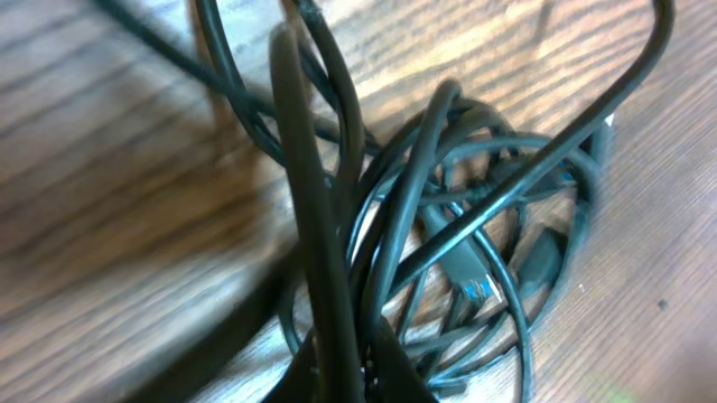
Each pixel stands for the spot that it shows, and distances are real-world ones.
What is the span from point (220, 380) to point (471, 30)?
14.7 centimetres

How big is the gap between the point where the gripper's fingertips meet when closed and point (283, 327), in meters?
0.037

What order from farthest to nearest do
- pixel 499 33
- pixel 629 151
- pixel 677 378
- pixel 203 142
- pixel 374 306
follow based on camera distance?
pixel 677 378 > pixel 629 151 > pixel 499 33 > pixel 203 142 > pixel 374 306

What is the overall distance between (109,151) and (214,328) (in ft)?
0.195

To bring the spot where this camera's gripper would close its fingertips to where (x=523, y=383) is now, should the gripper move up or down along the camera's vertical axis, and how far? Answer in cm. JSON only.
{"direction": "down", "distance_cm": 5.7}

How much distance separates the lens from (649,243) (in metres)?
0.205

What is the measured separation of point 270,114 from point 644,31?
17.7 centimetres

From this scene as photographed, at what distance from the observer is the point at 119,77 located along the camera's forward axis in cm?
9.0

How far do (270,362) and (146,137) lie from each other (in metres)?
0.081

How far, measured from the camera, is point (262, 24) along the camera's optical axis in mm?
101

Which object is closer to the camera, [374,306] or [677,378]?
[374,306]

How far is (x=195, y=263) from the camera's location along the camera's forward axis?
0.352 ft

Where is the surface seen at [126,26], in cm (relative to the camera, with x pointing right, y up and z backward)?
(-5.8, 4.3, -8.9)

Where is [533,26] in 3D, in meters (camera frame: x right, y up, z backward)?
(0.067, 0.068, -0.140)

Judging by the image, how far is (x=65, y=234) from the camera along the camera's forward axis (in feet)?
0.304

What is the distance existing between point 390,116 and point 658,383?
0.273 metres

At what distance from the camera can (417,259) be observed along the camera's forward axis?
4.05 inches

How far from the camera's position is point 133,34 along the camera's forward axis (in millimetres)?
90

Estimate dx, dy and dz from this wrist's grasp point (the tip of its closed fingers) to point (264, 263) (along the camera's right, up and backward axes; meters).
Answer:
(-0.029, 0.014, -0.021)

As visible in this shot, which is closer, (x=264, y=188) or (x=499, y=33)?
(x=264, y=188)

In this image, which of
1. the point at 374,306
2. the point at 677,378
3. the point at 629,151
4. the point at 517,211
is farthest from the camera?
the point at 677,378

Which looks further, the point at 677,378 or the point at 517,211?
the point at 677,378

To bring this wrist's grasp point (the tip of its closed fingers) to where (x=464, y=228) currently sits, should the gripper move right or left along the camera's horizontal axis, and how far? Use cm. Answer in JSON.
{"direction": "right", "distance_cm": 3.1}

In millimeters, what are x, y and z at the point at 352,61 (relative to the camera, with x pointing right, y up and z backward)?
(-2, 44, -114)

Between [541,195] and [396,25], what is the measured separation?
0.092 m

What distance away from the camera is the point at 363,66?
115mm

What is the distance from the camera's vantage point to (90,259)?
9.6cm
